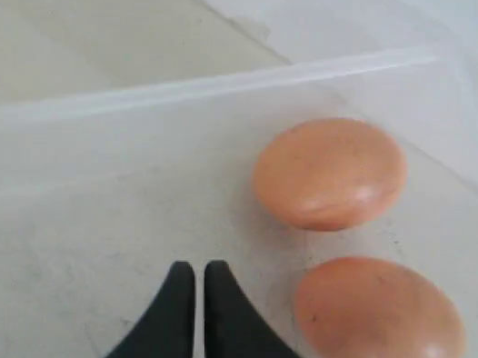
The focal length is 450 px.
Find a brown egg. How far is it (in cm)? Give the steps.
Pixel: (329, 174)
Edge pixels: (254, 174), (405, 174)
Size in pixels = 405 - 254 = 151 px
Physical size: about 5.6 cm
Distance from the camera = focal length * physical size / size in pixels = 450 * 5.6 / 151 = 16.7 cm
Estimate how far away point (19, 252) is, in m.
0.175
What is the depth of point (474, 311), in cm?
20.0
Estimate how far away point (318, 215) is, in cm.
15.8
